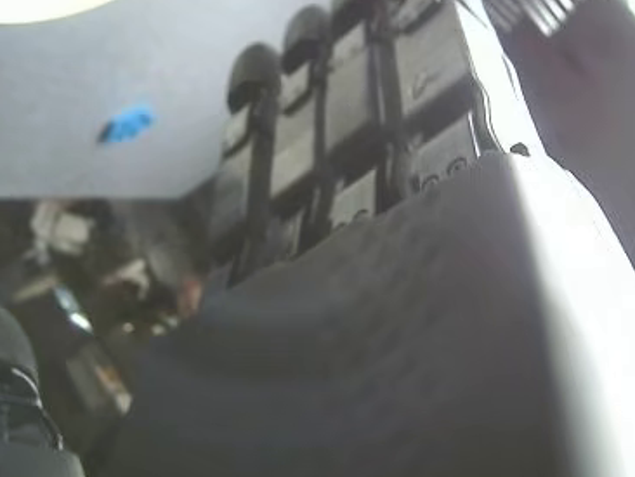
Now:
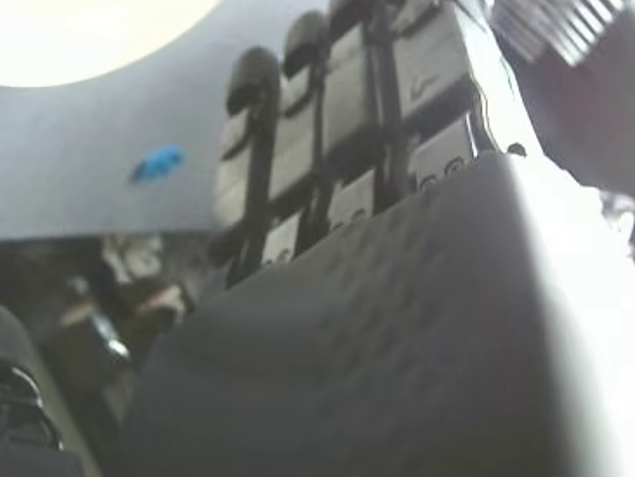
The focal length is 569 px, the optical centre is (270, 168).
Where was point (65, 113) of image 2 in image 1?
[29, 61]
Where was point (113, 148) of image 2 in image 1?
[80, 104]
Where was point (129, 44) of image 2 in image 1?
out of view
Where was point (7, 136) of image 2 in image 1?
out of view
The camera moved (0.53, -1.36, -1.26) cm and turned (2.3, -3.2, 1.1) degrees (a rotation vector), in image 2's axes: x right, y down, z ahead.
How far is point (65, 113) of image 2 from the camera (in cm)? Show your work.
Match in image 1: (29, 61)
Lens distortion: small
With the camera's turn undone = (29, 61) rotated by (-2.3, 3.2, -1.1) degrees = (65, 91)
Shift in y = 91 − 113 = -22 px
Pixels from centre = 91 − 168 = -77 px
Depth = (focal length × move down − pixels from centre × move ahead) / shift = (569 × (-1.36) − (-77) × (-1.26)) / (-22) = (-773.84 − 97.02) / (-22) = -870.86 / (-22) = 39.6 cm
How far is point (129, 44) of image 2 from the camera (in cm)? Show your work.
Match in image 1: out of view, so can't triangulate
Depth ≈ 34.5 cm
